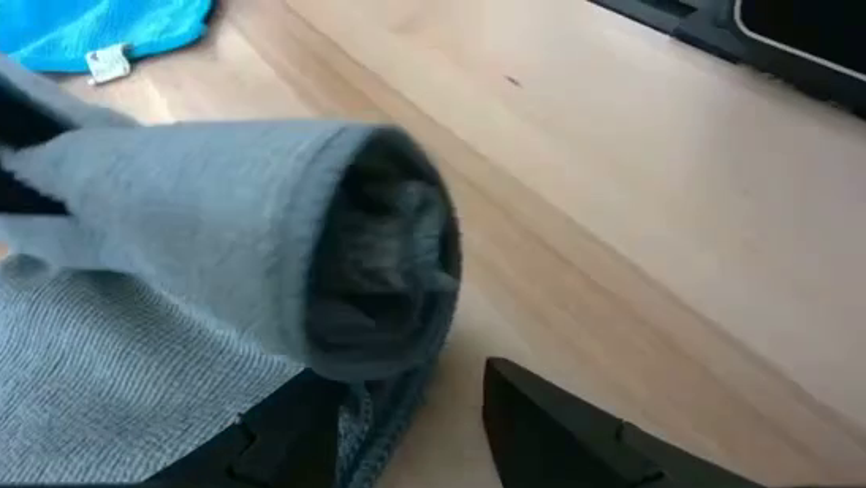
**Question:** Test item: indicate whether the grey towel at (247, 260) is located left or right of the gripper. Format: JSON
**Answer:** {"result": "left"}

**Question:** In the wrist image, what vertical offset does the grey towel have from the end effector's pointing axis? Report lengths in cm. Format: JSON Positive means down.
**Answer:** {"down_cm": -3.6}

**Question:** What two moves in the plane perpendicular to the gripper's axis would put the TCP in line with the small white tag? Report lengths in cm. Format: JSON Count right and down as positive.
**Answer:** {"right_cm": -12.3, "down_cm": -7.4}

